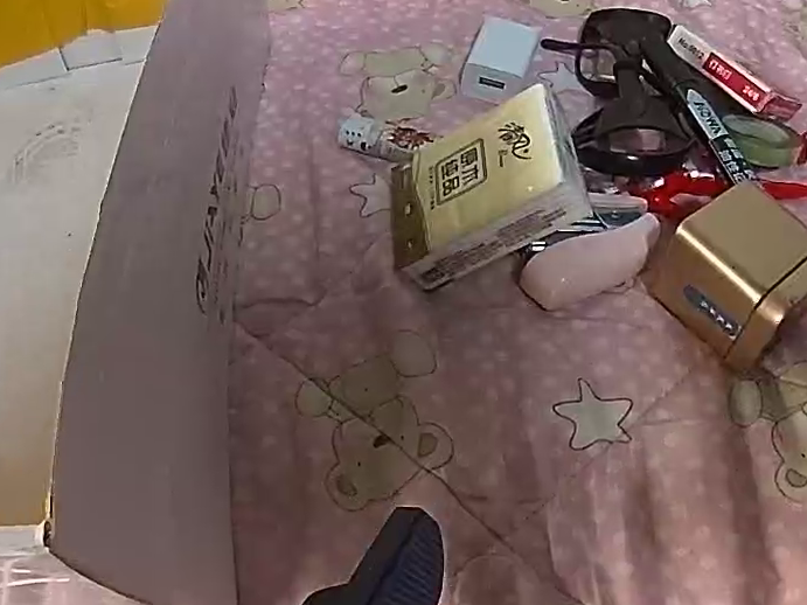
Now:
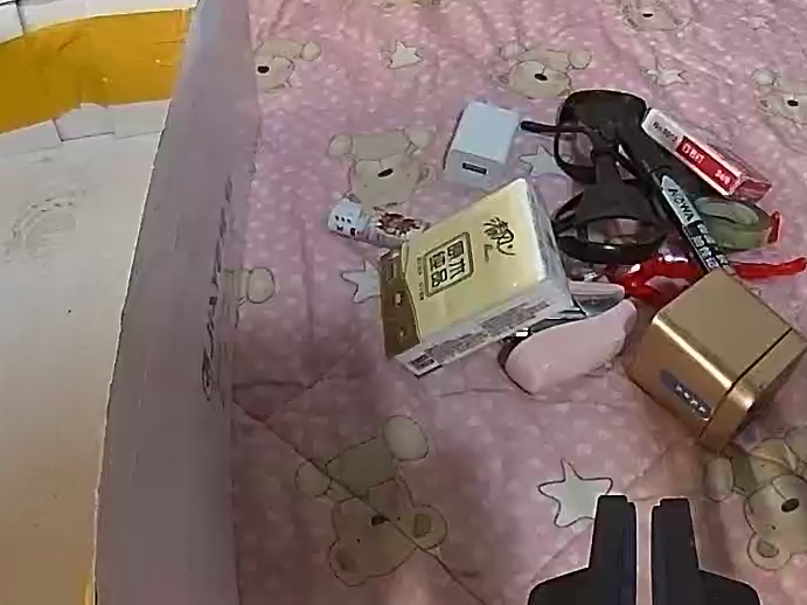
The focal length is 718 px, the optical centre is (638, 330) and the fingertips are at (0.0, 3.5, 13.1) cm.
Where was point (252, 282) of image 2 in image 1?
[257, 198]
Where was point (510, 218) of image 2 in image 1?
[527, 123]
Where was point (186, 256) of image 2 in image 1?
[178, 167]
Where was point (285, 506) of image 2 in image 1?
[283, 429]
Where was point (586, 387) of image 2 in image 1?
[606, 304]
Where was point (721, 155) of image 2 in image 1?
[749, 72]
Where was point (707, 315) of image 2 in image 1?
[734, 227]
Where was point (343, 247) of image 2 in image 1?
[352, 161]
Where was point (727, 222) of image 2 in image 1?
[755, 140]
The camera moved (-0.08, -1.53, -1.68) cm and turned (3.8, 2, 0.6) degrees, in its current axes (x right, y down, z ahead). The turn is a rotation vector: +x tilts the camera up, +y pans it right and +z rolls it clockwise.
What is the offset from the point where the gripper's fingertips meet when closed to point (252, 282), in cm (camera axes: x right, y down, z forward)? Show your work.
Match in image 1: (257, 198)
Lens distortion: too large to triangulate
Depth by eye ≈ 29.2 cm
Right of the camera ≈ -17.5 cm
Down from the camera ≈ -2.2 cm
From the fingertips = (right, down, depth) - fingertips = (-17.5, -2.2, 29.2) - (0.0, 3.5, 13.1) = (-17.5, -5.7, 16.1) cm
Between the fingers? no
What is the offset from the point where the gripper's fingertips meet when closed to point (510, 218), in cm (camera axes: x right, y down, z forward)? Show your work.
Match in image 1: (527, 123)
Lens distortion: too large to triangulate
Depth by eye ≈ 27.4 cm
Right of the camera ≈ -5.0 cm
Down from the camera ≈ -4.4 cm
From the fingertips = (right, down, depth) - fingertips = (-5.0, -4.4, 27.4) - (0.0, 3.5, 13.1) = (-5.0, -7.9, 14.3) cm
Between the fingers? no
